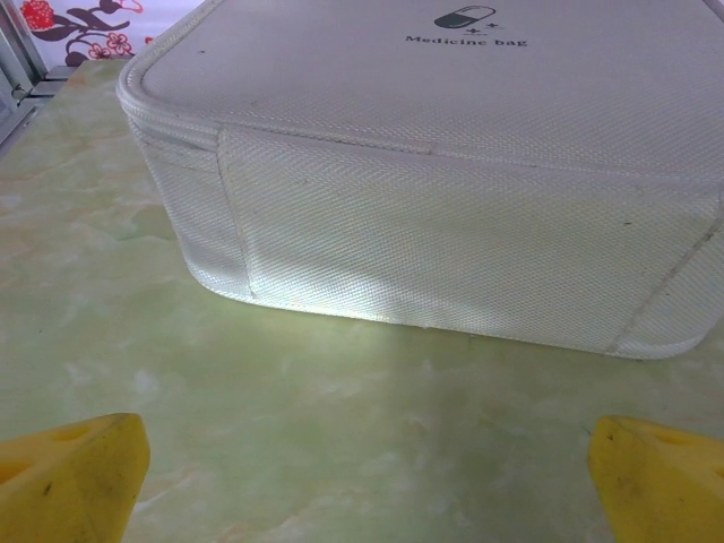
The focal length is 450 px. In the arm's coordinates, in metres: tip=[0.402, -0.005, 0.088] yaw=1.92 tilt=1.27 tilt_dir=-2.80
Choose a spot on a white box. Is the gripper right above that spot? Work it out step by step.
White box: at (451, 181)
Spot straight below the gripper: (363, 511)
Offset right in the picture ~ 0.026 m
Offset up in the picture ~ 0.072 m
Picture right, in the arm's axes = (cos(yaw), sin(yaw)) = (cos(1.92), sin(1.92)) = (-0.342, 0.940)
Picture up, in the arm's axes = (-sin(yaw), cos(yaw)) = (-0.940, -0.342)
Move = offset right * picture right + offset up * picture up = 0.026 * (-0.342, 0.940) + 0.072 * (-0.940, -0.342) = (-0.077, 0.000) m
New position = tip + move = (0.402, -0.005) + (-0.077, 0.000) = (0.325, -0.005) m
Distance to move = sqrt((-0.077)**2 + 0.000**2) = 0.077 m
Lined up (within 0.02 m)? 0.077 >= 0.02, so no
